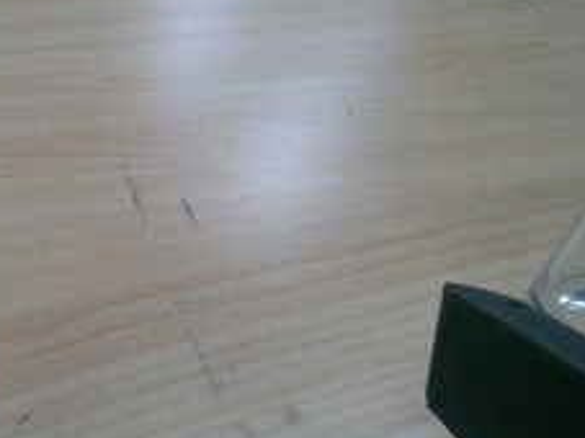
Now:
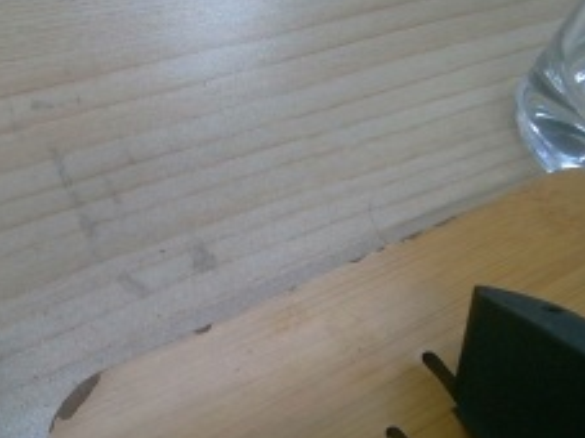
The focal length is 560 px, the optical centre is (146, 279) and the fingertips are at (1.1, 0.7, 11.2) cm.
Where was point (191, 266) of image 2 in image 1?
[284, 420]
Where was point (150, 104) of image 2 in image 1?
[254, 304]
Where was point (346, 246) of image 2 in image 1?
[391, 413]
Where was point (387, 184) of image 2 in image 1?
[420, 370]
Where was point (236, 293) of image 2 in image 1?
out of view
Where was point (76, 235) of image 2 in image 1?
[207, 394]
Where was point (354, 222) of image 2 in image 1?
[396, 397]
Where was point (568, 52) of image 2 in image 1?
[553, 279]
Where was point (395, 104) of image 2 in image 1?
[426, 310]
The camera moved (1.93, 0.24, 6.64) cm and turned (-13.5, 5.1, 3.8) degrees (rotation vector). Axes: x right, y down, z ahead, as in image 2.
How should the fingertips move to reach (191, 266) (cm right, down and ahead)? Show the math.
Match in image 1: (284, 420)
Lens distortion: small
With the camera's turn undone = (284, 420) rotated by (13.5, -5.1, -3.8) degrees = (233, 277)
Disparity in x = 233 - 191 = 42 px
Pixels from centre = 233 - 146 = 87 px
Depth = (focal length * move right - pixels from centre * move ahead) / disparity = (560 * 1.93 - 87 * 6.64) / 42 = (1080.8 - 577.68) / 42 = 503.12 / 42 = 12.0 cm
Right of the camera = (x - centre x) * depth / focal length = (191 - 146) * 12.0 / 560 = 1.0 cm
Down from the camera = (y - centre y) * depth / focal length = (266 - 279) * 12.0 / 560 = -0.3 cm
Offset = (right, down, depth) - fingertips = (1.0, -0.3, 12.0) - (1.1, 0.7, 11.2) = (-0.1, -1.0, 0.8) cm
Would the fingertips close on that exact spot? maybe
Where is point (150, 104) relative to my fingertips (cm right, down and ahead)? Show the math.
Match in image 1: (254, 304)
Lens distortion: small
With the camera's turn undone = (254, 304) rotated by (13.5, -5.1, -3.8) degrees = (201, 166)
Disparity in y = 166 - 104 = 62 px
Pixels from centre = 166 - 279 = -113 px
Depth = (focal length * move down - pixels from centre * move ahead) / disparity = (560 * 0.24 - (-113) * 6.64) / 62 = (134.4 - (-750.32)) / 62 = 884.72 / 62 = 14.3 cm
Right of the camera = (x - centre x) * depth / focal length = (150 - 146) * 14.3 / 560 = 0.1 cm
Down from the camera = (y - centre y) * depth / focal length = (104 - 279) * 14.3 / 560 = -4.5 cm
Offset = (right, down, depth) - fingertips = (0.1, -4.5, 14.3) - (1.1, 0.7, 11.2) = (-1.0, -5.2, 3.1) cm
Would the fingertips close on that exact spot? no
